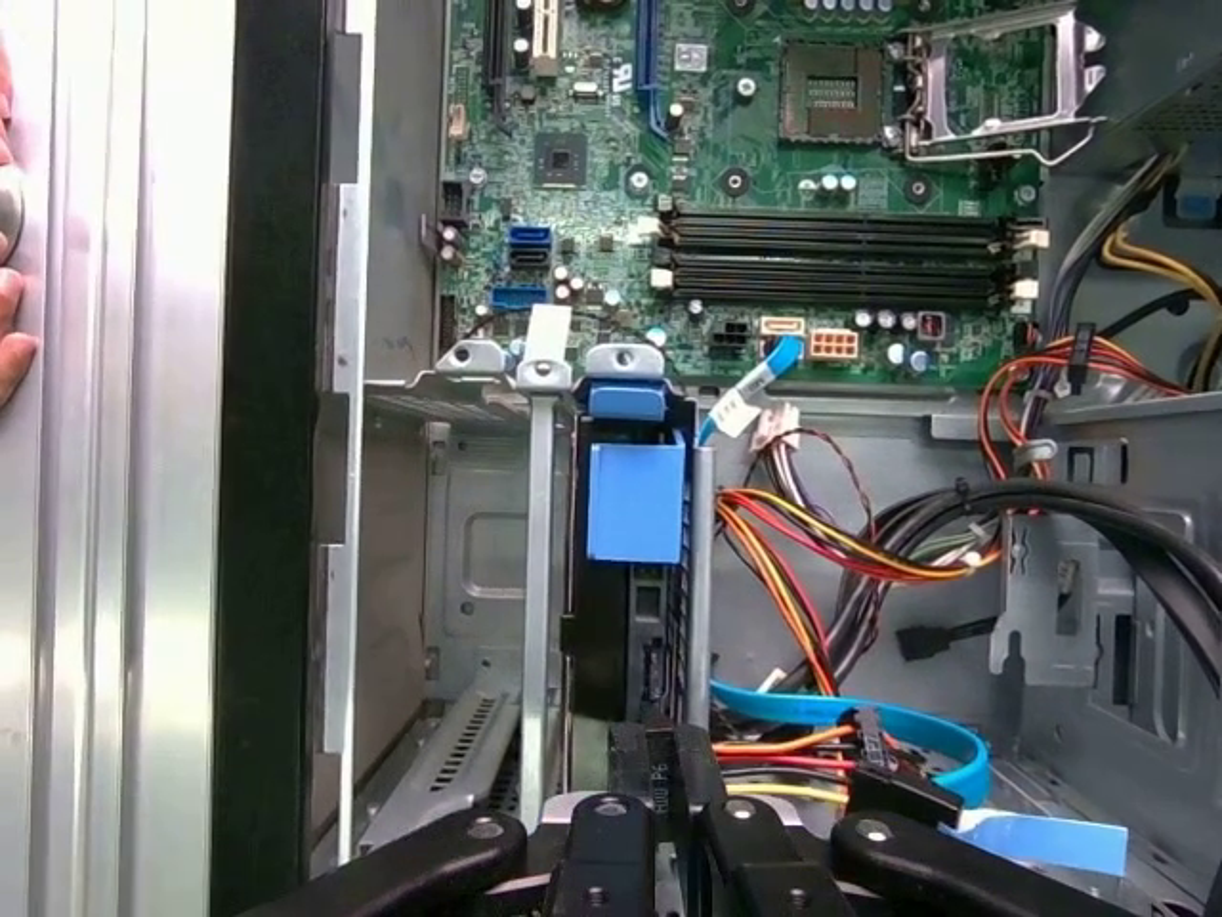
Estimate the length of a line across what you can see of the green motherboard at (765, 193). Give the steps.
True span ≈ 24.0 cm
Edges: (442, 193), (1037, 193)
Span in pixels = 1037 - 442 = 595 px
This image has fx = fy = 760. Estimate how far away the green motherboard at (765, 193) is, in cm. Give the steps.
Distance = focal length * true span / span in pixels = 760 * 24.0 / 595 = 30.7 cm
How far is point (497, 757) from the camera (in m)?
0.24
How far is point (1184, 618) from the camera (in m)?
0.20
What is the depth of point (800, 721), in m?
0.21
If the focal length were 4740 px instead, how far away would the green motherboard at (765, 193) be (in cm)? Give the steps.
Distance = focal length * true span / span in pixels = 4740 * 24.0 / 595 = 191.2 cm
